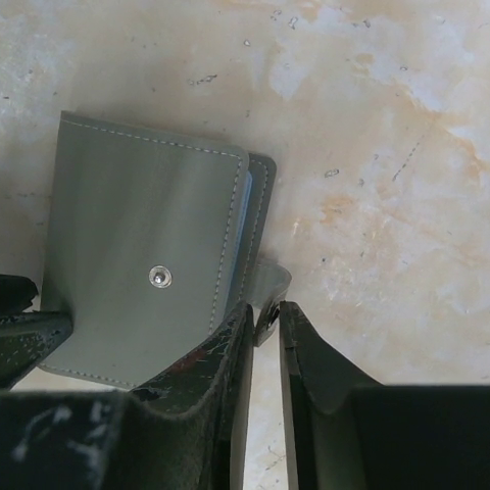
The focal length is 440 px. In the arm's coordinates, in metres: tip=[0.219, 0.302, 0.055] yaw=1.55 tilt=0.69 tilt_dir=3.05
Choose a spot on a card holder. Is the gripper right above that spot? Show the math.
Card holder: at (159, 206)
Where the gripper would land: (263, 280)
Offset right in the picture ≈ -0.038 m
Offset up in the picture ≈ 0.033 m
Picture right, in the arm's axes = (cos(yaw), sin(yaw)) = (cos(1.55), sin(1.55)) = (0.021, 1.000)
Picture up, in the arm's axes = (-sin(yaw), cos(yaw)) = (-1.000, 0.021)
Move = offset right * picture right + offset up * picture up = -0.038 * (0.021, 1.000) + 0.033 * (-1.000, 0.021) = (-0.034, -0.037) m
Goal = tip + move = (0.219, 0.302) + (-0.034, -0.037) = (0.185, 0.265) m
Distance to move = sqrt((-0.034)^2 + (-0.037)^2) = 0.050 m
Lined up (within 0.02 m)? 0.050 >= 0.02, so no
